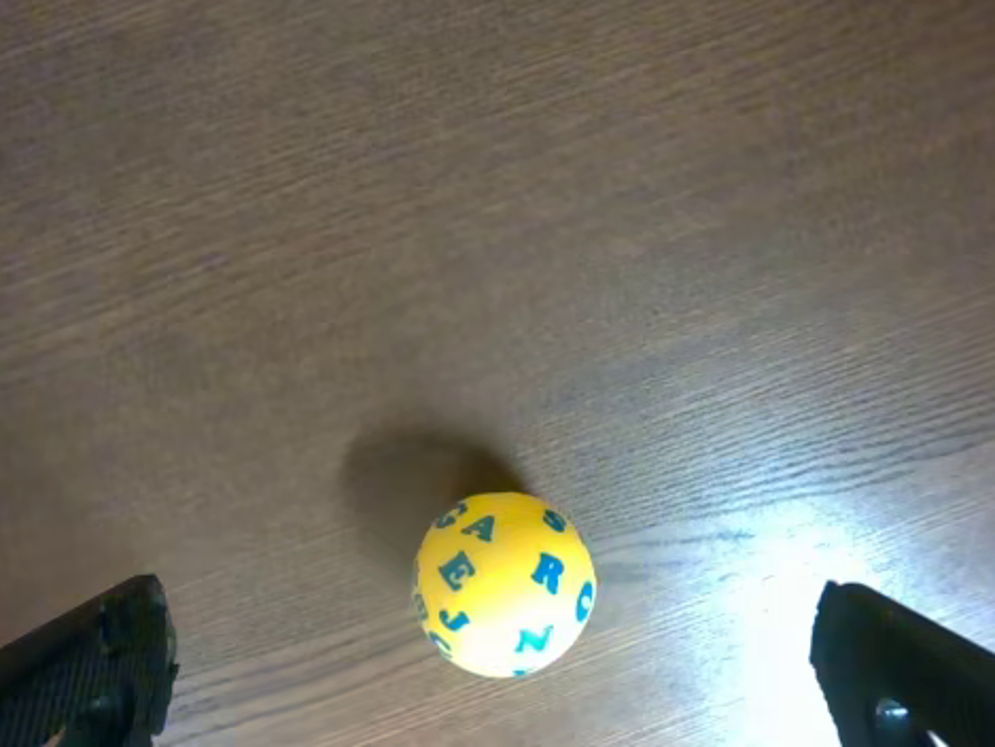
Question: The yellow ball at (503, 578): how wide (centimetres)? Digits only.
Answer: 6.3

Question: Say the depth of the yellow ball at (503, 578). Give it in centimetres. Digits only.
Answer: 22.7

